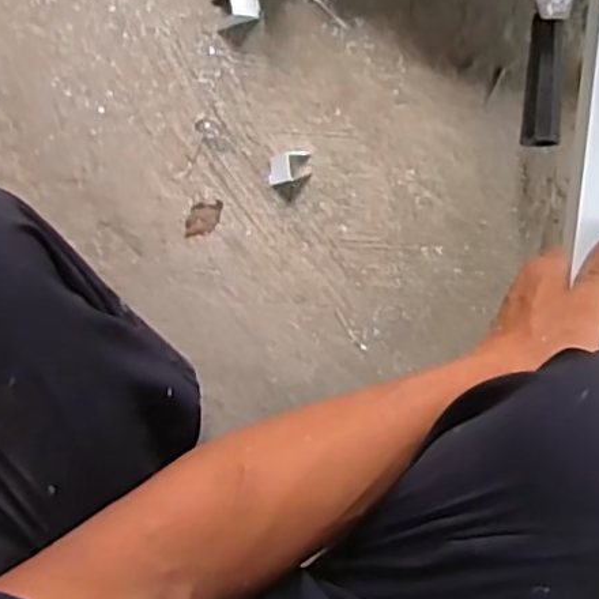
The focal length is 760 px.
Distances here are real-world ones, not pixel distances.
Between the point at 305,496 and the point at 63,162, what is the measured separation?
43.0 centimetres

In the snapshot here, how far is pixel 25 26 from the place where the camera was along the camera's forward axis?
2.236 ft

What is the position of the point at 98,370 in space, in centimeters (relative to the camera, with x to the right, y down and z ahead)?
(-9.5, 3.5, 36.6)

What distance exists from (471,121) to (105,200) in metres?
0.318

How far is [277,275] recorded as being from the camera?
2.209 feet

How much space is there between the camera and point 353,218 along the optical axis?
0.670 meters

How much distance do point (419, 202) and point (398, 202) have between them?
18 mm

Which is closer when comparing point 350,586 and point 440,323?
point 350,586

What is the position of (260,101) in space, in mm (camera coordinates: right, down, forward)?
(-31, -163, 676)

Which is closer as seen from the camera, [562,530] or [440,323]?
[562,530]

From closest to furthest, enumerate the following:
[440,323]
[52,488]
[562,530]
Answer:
[562,530] < [52,488] < [440,323]

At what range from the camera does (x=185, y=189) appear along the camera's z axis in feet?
2.224

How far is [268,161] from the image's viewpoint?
673mm

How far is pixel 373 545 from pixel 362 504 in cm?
2.6

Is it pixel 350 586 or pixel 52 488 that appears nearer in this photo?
pixel 52 488

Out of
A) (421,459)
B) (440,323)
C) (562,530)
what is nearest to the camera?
(562,530)

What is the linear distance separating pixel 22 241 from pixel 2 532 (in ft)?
0.424

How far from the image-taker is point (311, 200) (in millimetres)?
672

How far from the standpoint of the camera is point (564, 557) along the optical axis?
30.2 cm

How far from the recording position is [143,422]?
0.397 meters

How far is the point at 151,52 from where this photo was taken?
679 mm

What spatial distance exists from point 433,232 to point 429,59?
5.52 inches

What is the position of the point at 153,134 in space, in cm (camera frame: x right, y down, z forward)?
(-12.2, -13.6, 67.8)
